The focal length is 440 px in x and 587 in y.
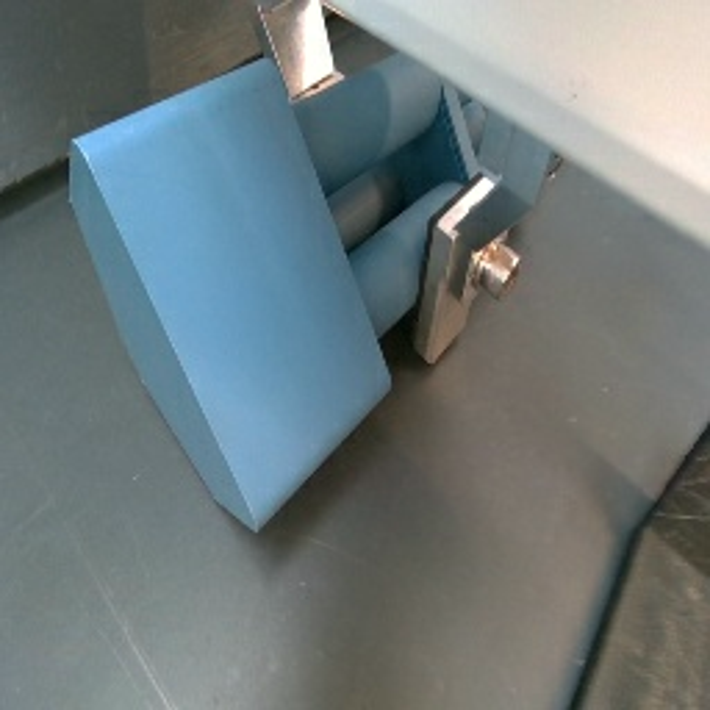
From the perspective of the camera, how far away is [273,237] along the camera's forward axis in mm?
98

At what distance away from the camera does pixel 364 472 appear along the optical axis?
12.1cm

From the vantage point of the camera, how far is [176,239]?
0.291 ft

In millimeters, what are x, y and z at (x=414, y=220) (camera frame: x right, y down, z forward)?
(21, -31, 133)

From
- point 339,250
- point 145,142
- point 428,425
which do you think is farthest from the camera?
point 428,425

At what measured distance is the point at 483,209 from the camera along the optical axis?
0.12 meters

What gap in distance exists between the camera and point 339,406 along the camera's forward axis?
10.6 cm

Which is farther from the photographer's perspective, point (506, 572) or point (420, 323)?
point (420, 323)

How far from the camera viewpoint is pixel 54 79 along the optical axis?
0.16 m

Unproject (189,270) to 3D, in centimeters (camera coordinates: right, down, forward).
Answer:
(-3.2, -1.4, 9.0)

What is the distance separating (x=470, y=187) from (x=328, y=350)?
5.3 cm

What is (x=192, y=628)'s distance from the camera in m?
0.10

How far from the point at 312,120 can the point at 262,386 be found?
5.5 cm

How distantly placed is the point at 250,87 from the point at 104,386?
7.9 cm

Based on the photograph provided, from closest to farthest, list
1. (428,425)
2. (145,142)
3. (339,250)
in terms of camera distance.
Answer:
(145,142)
(339,250)
(428,425)

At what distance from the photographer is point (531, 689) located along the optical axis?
0.10 metres

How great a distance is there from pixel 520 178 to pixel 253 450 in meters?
0.09

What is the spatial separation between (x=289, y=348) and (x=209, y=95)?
44mm

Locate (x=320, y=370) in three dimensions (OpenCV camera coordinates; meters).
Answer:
(-0.006, 0.002, 0.104)

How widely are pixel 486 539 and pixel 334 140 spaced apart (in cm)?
9.0

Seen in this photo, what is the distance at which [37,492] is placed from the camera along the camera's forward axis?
0.11 meters

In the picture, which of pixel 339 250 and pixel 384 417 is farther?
pixel 384 417
